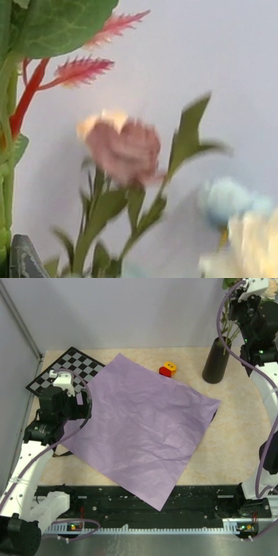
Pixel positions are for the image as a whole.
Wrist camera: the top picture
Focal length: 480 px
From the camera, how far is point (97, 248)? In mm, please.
About 331 mm from the camera.
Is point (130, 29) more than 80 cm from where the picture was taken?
No
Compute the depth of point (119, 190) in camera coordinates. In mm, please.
Close to 321 mm.
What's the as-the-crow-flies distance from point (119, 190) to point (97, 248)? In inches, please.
~1.8 in
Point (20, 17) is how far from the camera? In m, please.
Looks like 0.094 m.
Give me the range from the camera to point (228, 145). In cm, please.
Roughly 42.0 cm.
